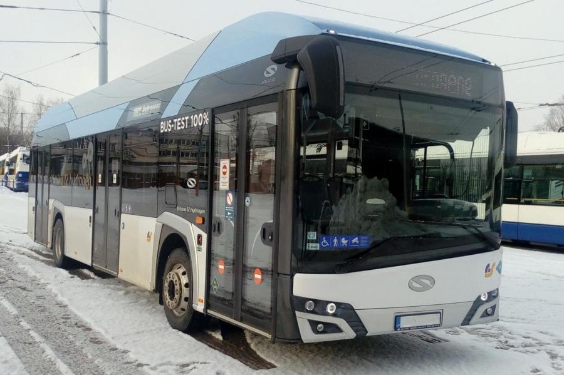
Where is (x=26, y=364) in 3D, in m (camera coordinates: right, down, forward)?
(-2.50, 1.73, 5.17)

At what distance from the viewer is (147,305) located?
24.8ft

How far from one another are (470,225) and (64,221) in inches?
324

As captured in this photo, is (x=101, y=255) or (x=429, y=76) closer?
(x=429, y=76)

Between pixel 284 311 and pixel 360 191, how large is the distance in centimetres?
120

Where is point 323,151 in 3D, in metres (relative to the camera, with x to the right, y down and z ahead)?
(0.34, -0.30, 4.39)

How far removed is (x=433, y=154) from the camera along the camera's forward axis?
4840 mm

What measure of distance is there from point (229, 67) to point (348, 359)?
10.8 ft

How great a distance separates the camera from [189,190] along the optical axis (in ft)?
20.0

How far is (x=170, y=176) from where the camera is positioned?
6.59 metres

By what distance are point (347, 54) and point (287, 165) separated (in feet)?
3.57

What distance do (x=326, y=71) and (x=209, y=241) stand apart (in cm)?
238

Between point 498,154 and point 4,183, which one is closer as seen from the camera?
point 498,154

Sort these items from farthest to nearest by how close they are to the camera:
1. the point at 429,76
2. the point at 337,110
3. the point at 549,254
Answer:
1. the point at 549,254
2. the point at 429,76
3. the point at 337,110

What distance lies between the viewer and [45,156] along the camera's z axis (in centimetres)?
1198

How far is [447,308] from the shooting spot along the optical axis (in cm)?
483

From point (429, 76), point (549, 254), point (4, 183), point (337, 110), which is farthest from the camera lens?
point (4, 183)

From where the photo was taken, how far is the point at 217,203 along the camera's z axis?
5.51 m

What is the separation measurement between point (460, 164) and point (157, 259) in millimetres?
3840

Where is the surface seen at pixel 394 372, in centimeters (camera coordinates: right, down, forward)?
(106, 174, 497)

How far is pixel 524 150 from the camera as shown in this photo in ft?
54.8

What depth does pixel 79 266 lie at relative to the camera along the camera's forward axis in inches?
433

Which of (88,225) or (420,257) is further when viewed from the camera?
(88,225)
